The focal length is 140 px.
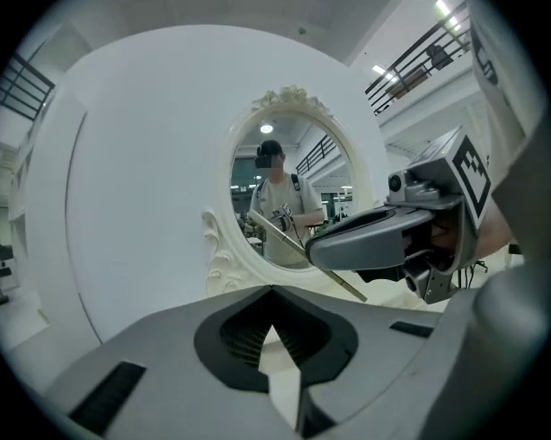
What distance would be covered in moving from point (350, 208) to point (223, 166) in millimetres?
466

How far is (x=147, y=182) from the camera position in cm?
33.8

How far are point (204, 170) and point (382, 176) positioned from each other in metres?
0.719

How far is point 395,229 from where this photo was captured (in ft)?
0.260

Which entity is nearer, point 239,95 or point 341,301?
point 341,301

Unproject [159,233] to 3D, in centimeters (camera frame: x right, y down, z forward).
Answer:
(-36.8, 4.6, 35.1)

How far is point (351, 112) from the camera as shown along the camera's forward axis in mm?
471

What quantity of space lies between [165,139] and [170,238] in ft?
1.102

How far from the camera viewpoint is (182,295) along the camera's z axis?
36.7 centimetres

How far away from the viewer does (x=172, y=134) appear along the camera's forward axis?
0.344 meters

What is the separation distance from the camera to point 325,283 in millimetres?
413

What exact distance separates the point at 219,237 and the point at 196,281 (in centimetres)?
17.6

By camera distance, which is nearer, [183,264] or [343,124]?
[183,264]

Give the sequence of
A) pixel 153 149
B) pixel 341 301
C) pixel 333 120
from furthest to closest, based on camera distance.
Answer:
pixel 333 120
pixel 153 149
pixel 341 301

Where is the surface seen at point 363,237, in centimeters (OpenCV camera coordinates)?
(6.4, 1.3, 8.9)

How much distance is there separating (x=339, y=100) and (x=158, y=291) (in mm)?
1054

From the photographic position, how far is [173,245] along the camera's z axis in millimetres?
361

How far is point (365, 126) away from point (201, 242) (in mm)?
834

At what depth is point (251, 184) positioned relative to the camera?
0.418 meters

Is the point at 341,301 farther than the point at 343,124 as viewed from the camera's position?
No

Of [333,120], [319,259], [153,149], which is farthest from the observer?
[333,120]

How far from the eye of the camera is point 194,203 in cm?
36.6

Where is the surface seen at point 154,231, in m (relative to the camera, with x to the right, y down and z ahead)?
(-0.389, 0.038, 0.348)
